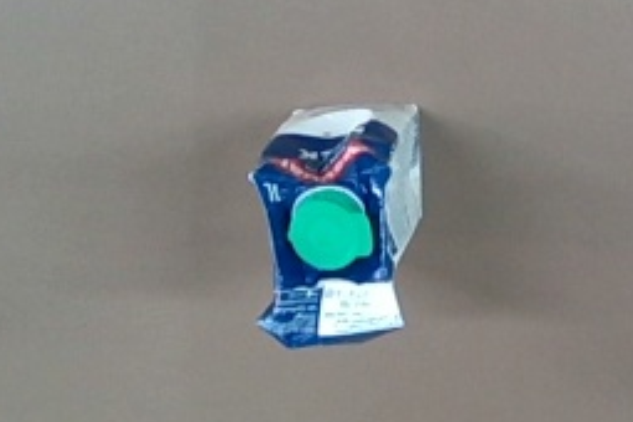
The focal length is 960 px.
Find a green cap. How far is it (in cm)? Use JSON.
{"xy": [331, 229], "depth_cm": 39.0}
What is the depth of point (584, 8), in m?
0.560
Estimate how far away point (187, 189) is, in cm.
58.4
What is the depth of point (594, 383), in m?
0.614
